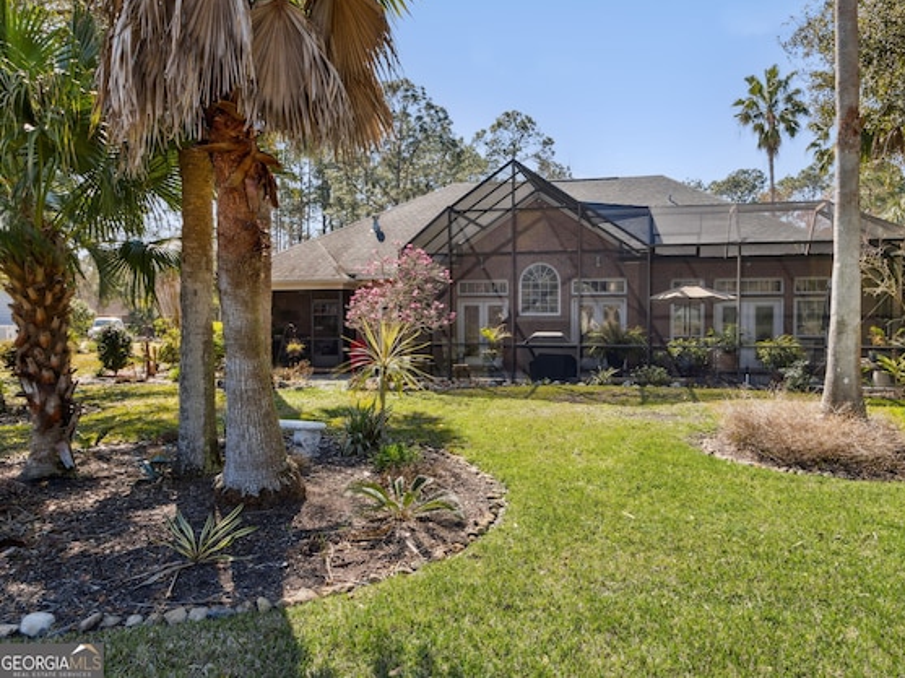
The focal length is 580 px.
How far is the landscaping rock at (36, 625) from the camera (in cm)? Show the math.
Edges: (18, 626), (54, 621)
Physical span ≈ 20.4 cm
Span in the image = √((54 - 18)² + (626 - 621)²) = 36 px
Depth = focal length × physical span / span in the image = 580 × 20.4 / 36 = 328.7 cm
